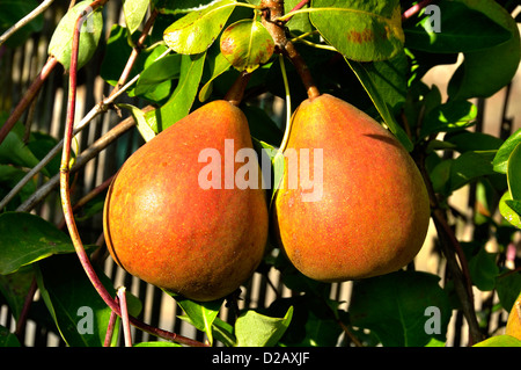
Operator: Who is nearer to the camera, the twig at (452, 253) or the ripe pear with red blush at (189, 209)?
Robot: the ripe pear with red blush
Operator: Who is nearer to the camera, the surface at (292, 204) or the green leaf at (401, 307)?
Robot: the surface at (292, 204)
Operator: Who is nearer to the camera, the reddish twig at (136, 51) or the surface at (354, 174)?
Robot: the surface at (354, 174)
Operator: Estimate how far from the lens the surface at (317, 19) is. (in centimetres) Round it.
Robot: about 44 cm
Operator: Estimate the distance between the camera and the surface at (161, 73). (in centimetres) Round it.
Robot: about 50 cm
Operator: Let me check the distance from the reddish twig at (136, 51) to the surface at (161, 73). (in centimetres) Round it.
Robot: about 3 cm
